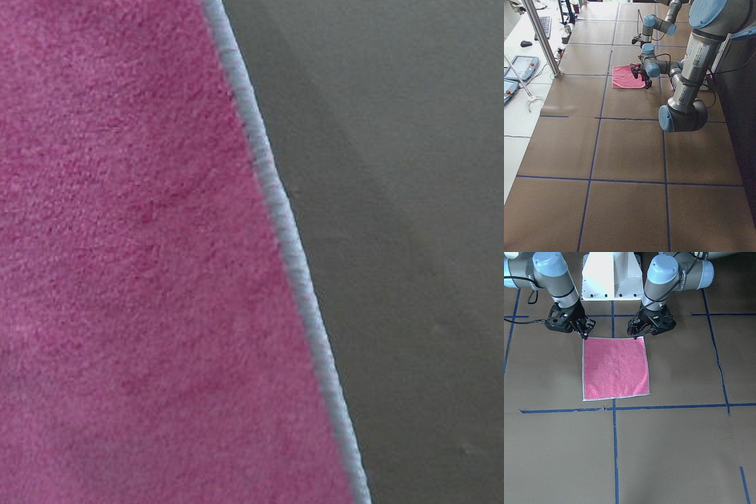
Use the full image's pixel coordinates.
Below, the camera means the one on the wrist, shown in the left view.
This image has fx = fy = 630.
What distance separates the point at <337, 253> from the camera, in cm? Its depth is about 19.4 cm.
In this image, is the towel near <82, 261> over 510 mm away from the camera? no
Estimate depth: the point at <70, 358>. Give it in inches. About 8.6 in from the camera.
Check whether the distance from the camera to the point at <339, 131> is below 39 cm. yes
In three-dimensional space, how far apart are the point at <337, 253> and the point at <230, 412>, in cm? Somewhere around 6.0 cm.
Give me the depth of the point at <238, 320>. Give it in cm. 20.1 cm from the camera.
